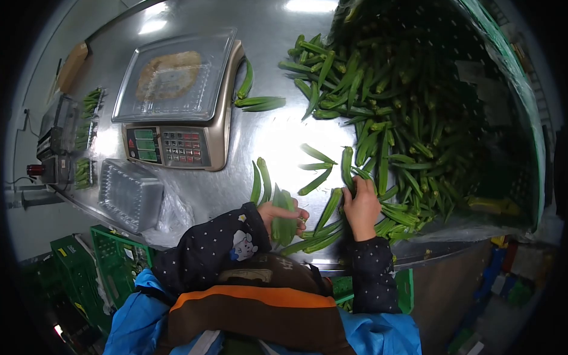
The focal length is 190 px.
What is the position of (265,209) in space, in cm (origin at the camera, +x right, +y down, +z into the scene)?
(-3.2, 5.7, 32.1)

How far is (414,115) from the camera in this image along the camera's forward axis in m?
0.337

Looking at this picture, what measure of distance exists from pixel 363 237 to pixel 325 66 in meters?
0.400

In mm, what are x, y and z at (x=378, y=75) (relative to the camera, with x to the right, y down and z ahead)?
(222, -242, 349)

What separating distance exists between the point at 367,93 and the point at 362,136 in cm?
10.6

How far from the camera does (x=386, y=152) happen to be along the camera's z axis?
398 mm

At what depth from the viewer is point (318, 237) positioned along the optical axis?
0.423m

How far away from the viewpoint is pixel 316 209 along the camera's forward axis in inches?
17.43

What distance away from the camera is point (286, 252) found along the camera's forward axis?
1.383 ft

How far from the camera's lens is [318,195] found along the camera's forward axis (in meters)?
0.444

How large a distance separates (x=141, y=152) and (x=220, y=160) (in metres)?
0.249

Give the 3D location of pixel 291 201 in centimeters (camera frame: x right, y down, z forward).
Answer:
(1.4, 4.8, 36.1)

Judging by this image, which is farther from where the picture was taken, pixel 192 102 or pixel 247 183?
pixel 247 183

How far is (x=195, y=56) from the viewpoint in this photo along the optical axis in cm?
32.6

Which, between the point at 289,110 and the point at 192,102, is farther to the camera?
the point at 289,110

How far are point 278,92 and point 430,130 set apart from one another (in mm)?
397

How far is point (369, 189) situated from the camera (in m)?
0.375

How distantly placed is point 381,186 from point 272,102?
1.125 feet

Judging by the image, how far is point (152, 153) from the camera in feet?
1.322

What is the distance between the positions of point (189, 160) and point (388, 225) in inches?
20.97
